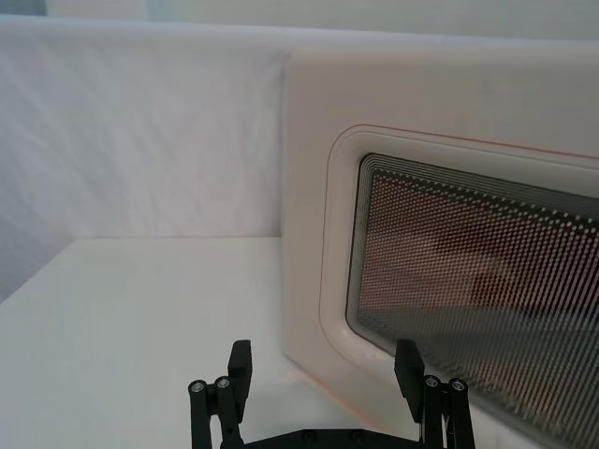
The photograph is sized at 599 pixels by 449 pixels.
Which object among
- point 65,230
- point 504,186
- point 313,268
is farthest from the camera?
point 65,230

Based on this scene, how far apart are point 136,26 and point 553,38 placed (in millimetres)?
658

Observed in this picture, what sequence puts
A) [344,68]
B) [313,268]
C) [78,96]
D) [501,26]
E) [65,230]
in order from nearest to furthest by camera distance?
[344,68] → [313,268] → [78,96] → [65,230] → [501,26]

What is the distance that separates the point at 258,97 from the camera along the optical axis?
1.635ft

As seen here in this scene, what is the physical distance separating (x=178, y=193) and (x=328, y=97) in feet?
1.23

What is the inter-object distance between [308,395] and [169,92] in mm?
404

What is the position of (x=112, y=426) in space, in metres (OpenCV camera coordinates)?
(-0.139, 0.148, 0.270)

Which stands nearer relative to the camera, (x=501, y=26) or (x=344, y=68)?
(x=344, y=68)

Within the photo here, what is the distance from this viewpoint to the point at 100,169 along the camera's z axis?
1.684 ft

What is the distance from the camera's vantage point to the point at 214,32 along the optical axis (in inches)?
18.31

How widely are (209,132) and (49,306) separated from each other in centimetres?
28.2

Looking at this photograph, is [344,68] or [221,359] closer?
[344,68]

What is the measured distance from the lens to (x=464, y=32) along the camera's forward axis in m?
0.60

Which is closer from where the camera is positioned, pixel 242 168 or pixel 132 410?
pixel 132 410

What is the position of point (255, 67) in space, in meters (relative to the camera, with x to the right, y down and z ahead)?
(-0.062, -0.204, 0.483)

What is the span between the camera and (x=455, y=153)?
183mm

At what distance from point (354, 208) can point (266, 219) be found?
1.114 ft

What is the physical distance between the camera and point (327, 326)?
0.903 ft

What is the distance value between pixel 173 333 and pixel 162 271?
0.410ft

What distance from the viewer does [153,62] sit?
468 millimetres

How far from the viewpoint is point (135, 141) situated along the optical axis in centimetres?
50.3

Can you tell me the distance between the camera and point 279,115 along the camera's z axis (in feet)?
1.68

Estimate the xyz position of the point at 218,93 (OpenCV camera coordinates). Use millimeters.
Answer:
(-112, -174, 490)
